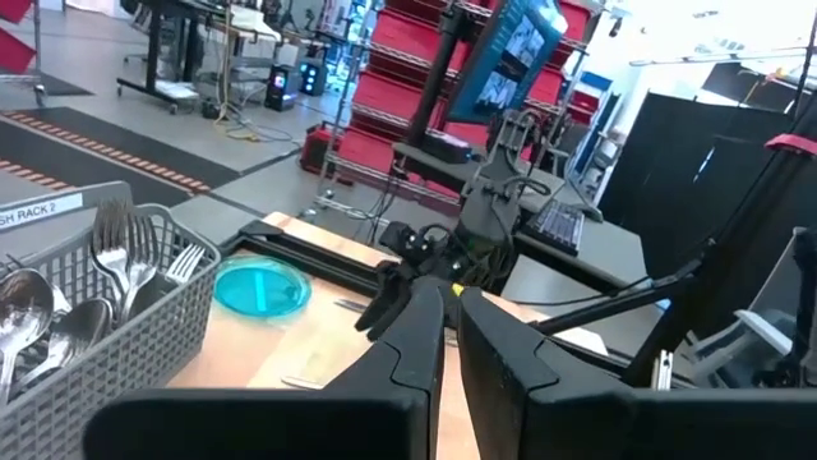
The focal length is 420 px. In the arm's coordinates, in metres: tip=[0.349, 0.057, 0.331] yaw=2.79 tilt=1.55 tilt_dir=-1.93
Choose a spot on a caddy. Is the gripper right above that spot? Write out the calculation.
Caddy: at (104, 294)
Going straight down, the gripper lands: below the picture
Gap right in the picture ≈ -0.232 m
Gap up in the picture ≈ 0.221 m
Picture right, in the arm's axes = (cos(yaw), sin(yaw)) = (cos(2.79), sin(2.79)) = (-0.939, 0.344)
Picture up, in the arm's axes = (-sin(yaw), cos(yaw)) = (-0.344, -0.939)
Move = gap right × picture right + gap up × picture up = -0.232 × (-0.939, 0.344) + 0.221 × (-0.344, -0.939) = (0.142, -0.287) m
Target = tip + move = (0.349, 0.057) + (0.142, -0.287) = (0.491, -0.230) m
Length of the move = √(0.142² + (-0.287)²) = 0.320 m
Lined up (within 0.02 m)? 0.320 ≥ 0.02, so no
